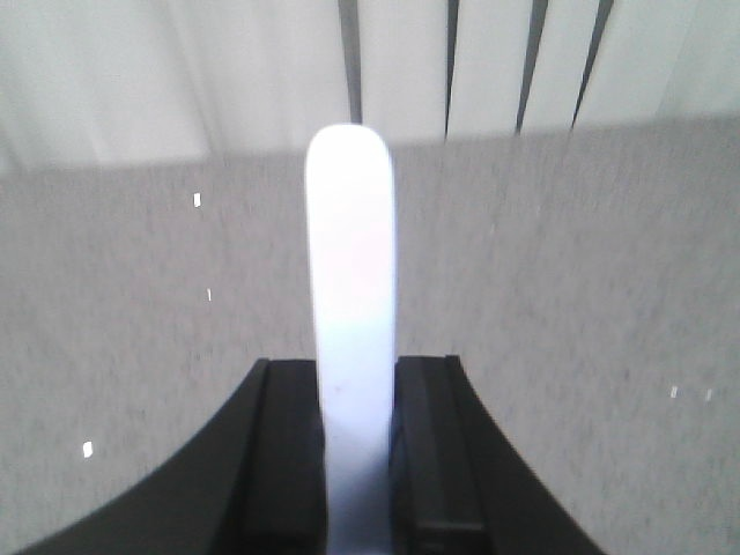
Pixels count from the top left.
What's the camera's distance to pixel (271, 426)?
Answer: 0.090 m
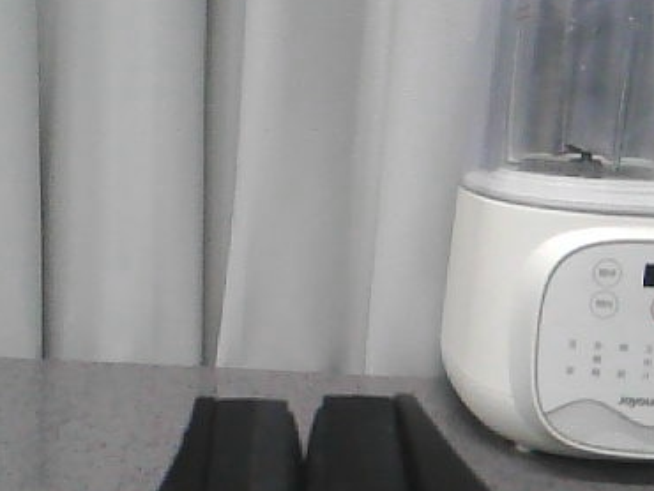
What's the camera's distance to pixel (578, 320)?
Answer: 0.528 m
